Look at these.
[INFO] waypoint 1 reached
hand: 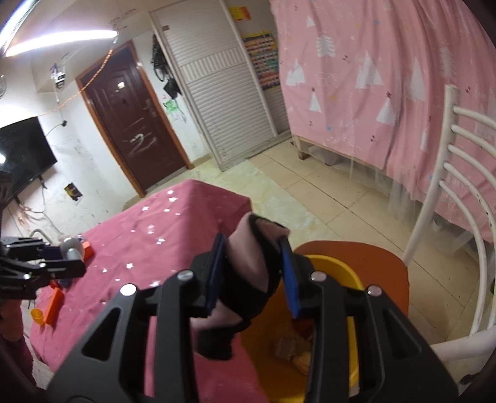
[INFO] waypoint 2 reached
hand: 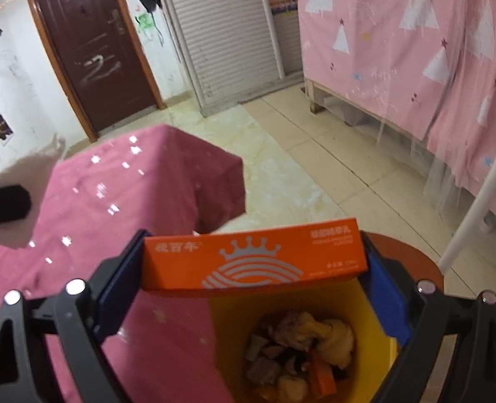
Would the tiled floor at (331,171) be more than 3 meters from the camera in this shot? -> Nope.
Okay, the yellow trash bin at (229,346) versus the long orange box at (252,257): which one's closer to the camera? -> The long orange box.
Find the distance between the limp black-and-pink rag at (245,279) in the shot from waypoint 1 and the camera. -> 0.09 meters.
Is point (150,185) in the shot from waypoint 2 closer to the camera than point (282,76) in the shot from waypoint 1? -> Yep.
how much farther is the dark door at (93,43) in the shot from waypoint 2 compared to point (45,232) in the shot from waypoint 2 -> 1.51 meters.
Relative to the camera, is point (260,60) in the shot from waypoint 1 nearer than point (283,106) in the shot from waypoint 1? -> Yep.
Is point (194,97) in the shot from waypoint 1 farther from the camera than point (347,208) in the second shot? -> Yep.
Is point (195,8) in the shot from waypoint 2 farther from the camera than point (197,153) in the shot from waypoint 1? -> Nope.
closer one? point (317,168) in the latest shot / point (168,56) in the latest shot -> Point (317,168) in the latest shot.
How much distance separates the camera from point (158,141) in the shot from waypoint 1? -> 2.26 meters.
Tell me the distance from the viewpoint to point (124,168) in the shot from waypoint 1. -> 2.16 meters.
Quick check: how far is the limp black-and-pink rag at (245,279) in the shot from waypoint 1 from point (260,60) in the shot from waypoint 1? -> 2.20 meters.
